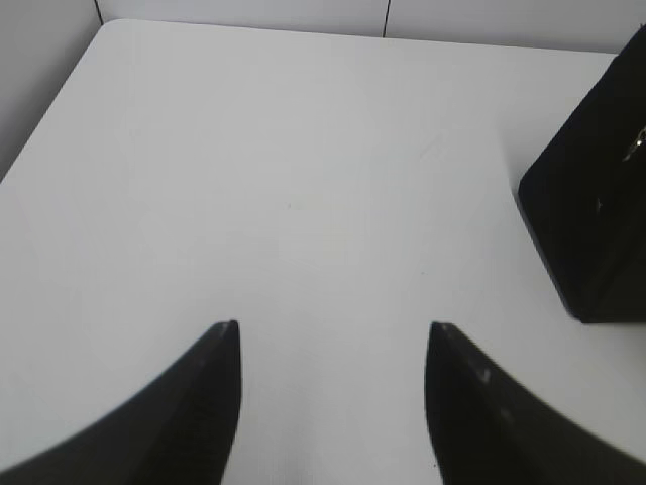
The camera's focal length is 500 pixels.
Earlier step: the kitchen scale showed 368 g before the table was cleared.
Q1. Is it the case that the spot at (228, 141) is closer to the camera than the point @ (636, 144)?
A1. no

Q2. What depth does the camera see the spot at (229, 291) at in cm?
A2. 36.9 centimetres

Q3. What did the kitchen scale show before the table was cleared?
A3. The kitchen scale showed 368 g.

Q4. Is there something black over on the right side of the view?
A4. Yes, there is.

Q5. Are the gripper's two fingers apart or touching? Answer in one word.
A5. Apart

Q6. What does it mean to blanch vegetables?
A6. Boil briefly, then cool in ice water.

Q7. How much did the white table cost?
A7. Can't tell from the photo.

